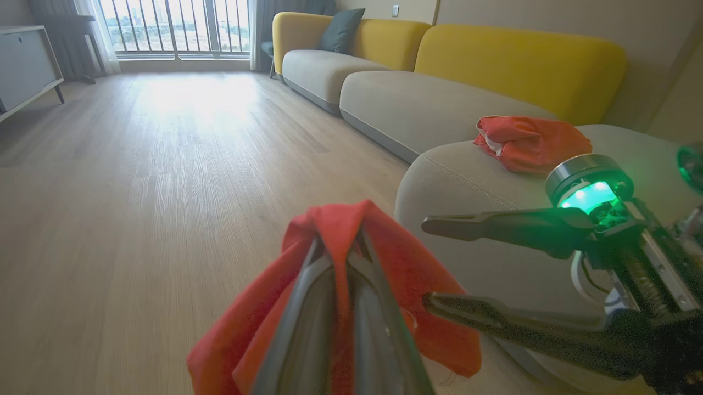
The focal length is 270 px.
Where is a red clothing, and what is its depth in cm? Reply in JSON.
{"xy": [530, 143], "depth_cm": 52.5}
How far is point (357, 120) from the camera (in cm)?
167.6
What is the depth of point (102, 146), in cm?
131.3
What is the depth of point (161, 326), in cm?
59.6
